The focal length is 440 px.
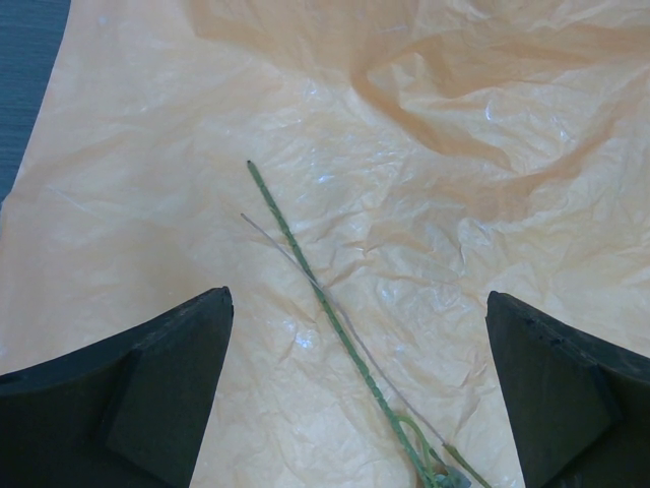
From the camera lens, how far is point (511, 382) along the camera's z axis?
0.397 ft

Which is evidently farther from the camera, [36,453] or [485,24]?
[485,24]

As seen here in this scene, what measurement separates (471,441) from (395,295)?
0.131 m

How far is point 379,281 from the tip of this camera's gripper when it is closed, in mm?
202

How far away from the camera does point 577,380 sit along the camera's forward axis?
0.083m

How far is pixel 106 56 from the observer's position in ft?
1.154

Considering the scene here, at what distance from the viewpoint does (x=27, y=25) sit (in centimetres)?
36.3

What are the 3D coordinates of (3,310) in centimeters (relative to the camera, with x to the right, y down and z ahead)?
(-21.8, 4.6, 31.9)

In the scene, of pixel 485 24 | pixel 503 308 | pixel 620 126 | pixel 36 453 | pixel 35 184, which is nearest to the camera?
pixel 36 453

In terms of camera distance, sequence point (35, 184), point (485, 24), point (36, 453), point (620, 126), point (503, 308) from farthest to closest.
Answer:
1. point (35, 184)
2. point (620, 126)
3. point (485, 24)
4. point (503, 308)
5. point (36, 453)

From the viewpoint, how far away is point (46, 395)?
67 millimetres

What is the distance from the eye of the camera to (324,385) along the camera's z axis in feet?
1.098

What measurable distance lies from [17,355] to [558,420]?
34.3 centimetres

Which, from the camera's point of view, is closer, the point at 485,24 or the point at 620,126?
the point at 485,24

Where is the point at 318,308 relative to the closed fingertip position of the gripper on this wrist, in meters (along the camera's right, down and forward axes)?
(-0.015, 0.032, 0.196)

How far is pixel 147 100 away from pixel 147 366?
12.21 inches

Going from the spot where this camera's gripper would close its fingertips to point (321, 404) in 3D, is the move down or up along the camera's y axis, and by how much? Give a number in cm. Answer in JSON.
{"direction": "down", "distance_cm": 10.2}

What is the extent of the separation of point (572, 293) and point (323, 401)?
0.732 ft

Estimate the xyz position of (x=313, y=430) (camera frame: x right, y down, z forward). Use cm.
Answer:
(-0.8, 13.9, 32.7)

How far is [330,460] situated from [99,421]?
0.279 m

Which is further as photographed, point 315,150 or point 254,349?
point 315,150

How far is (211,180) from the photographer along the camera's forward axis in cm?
35.3

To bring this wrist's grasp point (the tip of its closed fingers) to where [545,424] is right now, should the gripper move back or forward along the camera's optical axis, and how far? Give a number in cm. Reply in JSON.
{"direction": "back", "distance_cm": 5.2}

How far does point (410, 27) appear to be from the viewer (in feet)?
0.937

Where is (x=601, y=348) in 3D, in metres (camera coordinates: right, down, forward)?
(0.060, 0.022, 0.089)

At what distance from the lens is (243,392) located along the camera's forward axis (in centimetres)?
33.0

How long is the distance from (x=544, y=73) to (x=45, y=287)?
1.283 ft
